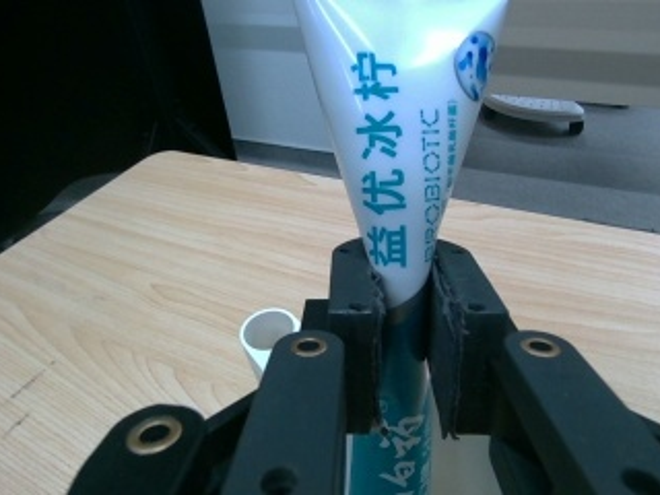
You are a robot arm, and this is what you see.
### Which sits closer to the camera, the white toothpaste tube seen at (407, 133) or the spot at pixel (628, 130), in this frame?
the white toothpaste tube seen at (407, 133)

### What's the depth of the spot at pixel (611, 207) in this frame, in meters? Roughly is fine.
1.36 meters

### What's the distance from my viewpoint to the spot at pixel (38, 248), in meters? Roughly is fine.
0.40 meters

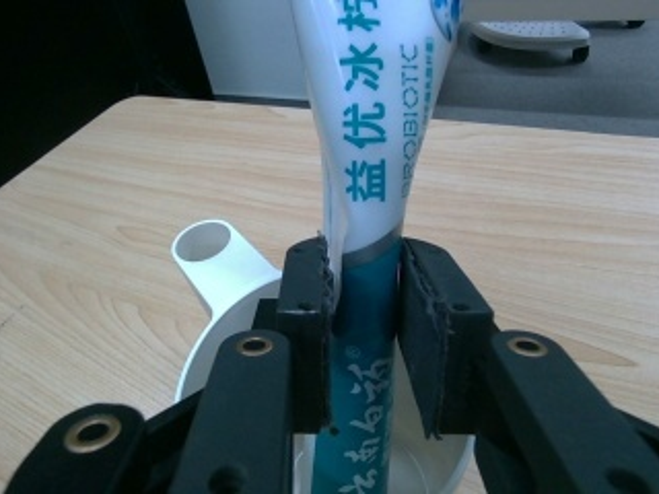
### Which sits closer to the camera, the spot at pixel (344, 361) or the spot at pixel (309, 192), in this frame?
the spot at pixel (344, 361)

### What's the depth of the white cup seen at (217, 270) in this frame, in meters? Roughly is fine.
0.15 meters

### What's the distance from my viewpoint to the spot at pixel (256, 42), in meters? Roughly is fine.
1.47 meters

